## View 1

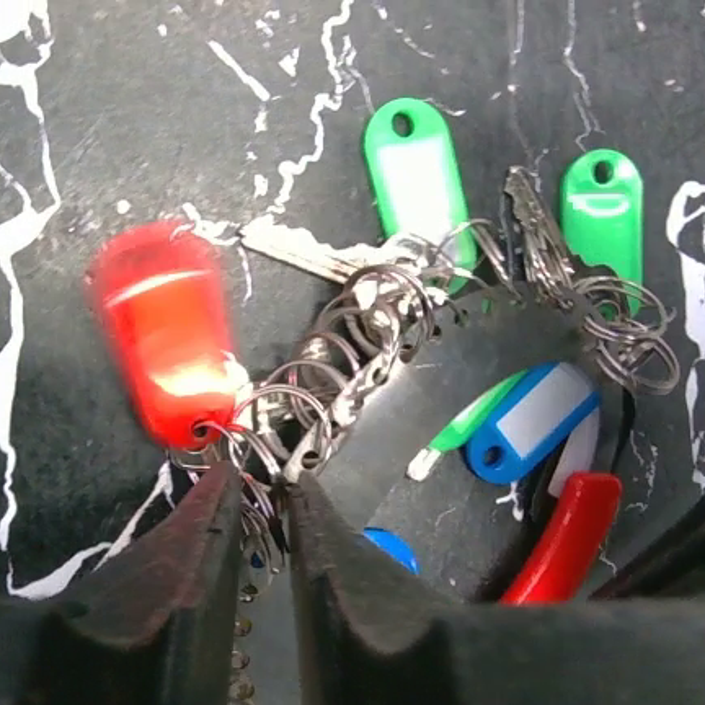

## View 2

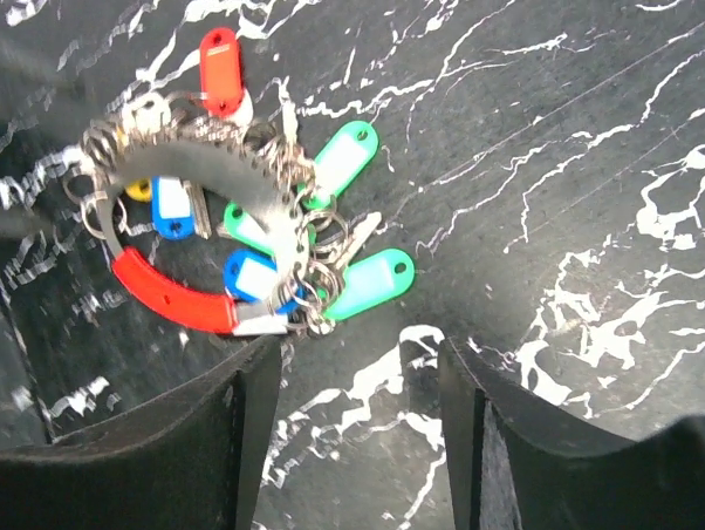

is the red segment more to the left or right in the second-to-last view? Right.
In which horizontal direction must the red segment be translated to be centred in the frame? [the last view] Right.
